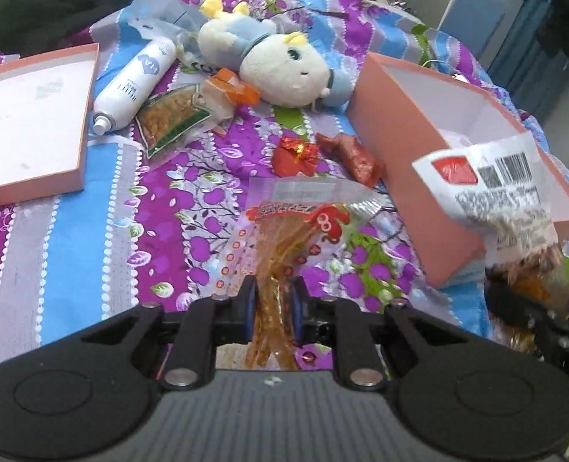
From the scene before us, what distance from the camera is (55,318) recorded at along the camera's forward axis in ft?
0.676

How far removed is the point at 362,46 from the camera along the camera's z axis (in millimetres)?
683

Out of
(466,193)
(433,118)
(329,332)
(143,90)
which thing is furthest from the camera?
(433,118)

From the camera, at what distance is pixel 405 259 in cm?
33.2

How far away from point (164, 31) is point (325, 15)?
40.7 cm

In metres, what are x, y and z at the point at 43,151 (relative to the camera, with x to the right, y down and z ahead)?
(-0.306, -0.096, 0.304)

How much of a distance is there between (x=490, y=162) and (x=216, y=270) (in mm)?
250

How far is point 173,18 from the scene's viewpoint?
0.447 m

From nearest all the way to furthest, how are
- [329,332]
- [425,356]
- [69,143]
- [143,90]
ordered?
[425,356] → [329,332] → [69,143] → [143,90]

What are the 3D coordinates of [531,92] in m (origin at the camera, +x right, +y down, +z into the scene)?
(1.892, -0.998, 1.645)

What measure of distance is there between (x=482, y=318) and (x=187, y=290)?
325 mm

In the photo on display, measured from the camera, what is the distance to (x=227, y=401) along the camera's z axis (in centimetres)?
5.4

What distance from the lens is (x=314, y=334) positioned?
0.099m

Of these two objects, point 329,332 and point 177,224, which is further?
point 177,224

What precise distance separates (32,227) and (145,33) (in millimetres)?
362

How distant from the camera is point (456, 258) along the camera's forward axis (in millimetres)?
284

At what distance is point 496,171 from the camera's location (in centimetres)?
19.2

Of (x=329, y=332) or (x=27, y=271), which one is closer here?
(x=329, y=332)

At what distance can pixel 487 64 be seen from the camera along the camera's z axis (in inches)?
74.16

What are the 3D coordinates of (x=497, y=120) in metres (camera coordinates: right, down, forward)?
(0.430, -0.211, 0.494)

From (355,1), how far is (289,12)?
22.9 cm

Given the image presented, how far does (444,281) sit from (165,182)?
0.322 metres

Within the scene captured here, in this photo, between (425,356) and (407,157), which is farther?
(407,157)
